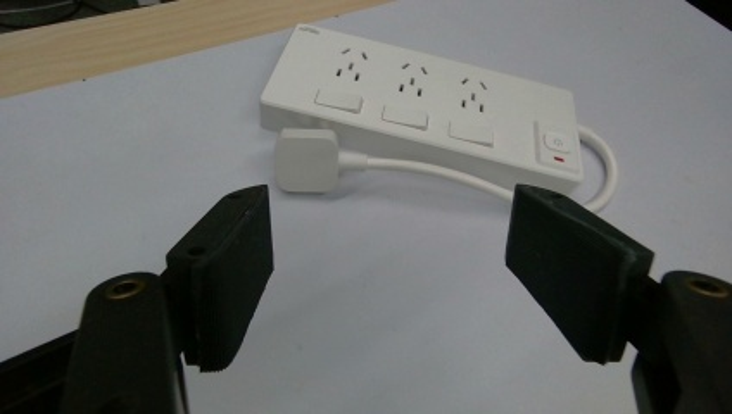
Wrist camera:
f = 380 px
### Camera-to-plug at (308, 161) range?
0.215 meters.

### From the camera, how far is the spot at pixel (534, 111)?
0.264 meters.

### Need the closer of the spot at pixel (130, 240) and the spot at pixel (370, 92) to the camera.
The spot at pixel (130, 240).

### Which is nearer to us in this shot, the spot at pixel (109, 242) or the spot at pixel (668, 335)?
The spot at pixel (668, 335).

### Where along the depth axis is the spot at pixel (598, 397), counting from the camera?
0.196 meters.

### Report the depth value at the spot at pixel (385, 326).
0.201 meters.

